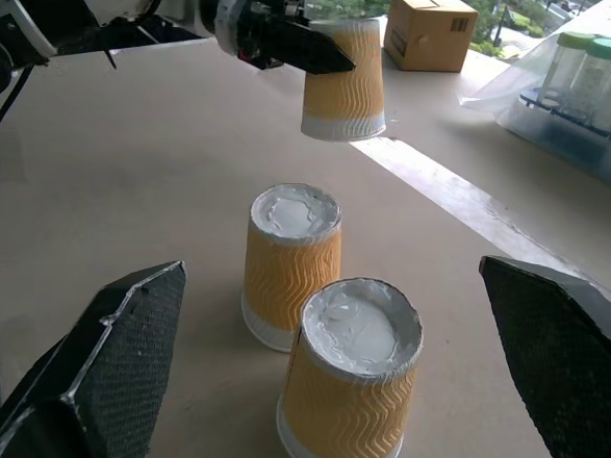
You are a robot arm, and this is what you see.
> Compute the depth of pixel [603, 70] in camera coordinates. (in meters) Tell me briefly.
Depth: 0.405 m.
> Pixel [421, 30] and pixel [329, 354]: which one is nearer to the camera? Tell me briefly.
Pixel [329, 354] is nearer.
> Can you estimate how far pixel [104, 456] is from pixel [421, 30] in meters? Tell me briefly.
Best guess: 0.674 m.
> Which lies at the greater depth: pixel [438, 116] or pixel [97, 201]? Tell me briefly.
That would be pixel [438, 116].
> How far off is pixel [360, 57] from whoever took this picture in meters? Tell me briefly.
I'd estimate 0.302 m.
